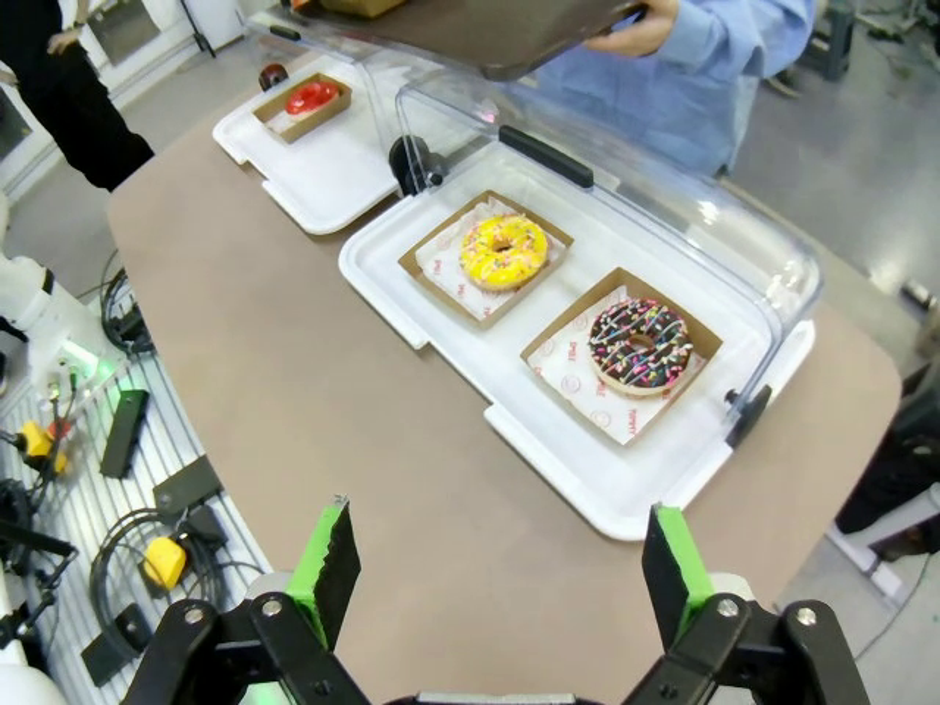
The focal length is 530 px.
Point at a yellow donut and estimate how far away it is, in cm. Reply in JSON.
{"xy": [504, 250], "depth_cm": 55.2}
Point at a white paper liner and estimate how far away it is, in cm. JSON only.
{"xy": [563, 363], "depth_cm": 49.8}
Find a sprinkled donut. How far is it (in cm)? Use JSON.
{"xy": [641, 345], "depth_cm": 45.6}
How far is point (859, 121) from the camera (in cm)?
187.2
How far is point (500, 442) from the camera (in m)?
0.478
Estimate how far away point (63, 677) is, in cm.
54.8
